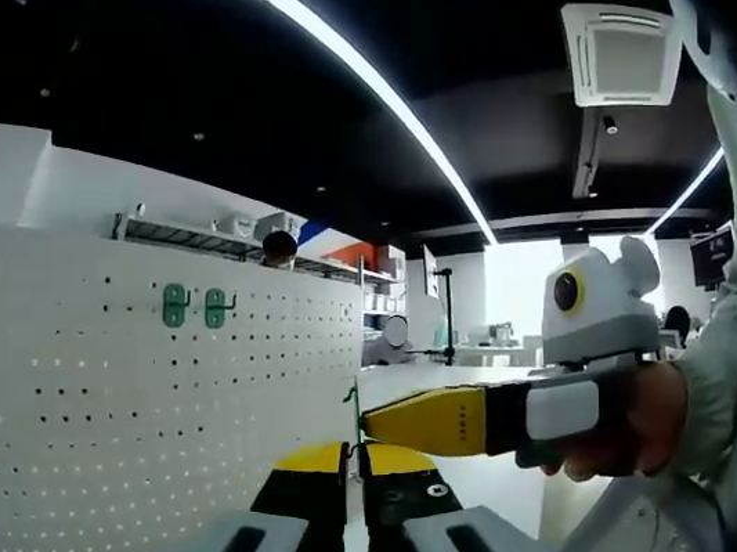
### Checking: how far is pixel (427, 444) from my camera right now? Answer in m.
Roughly 0.10 m.

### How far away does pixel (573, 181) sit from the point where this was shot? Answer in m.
Around 3.35 m.

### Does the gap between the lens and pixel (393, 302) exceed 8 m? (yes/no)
no

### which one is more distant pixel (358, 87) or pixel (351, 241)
The farther one is pixel (351, 241).

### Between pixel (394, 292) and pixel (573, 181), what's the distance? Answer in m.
Around 3.48 m.

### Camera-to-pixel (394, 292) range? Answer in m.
Maybe 4.99 m.

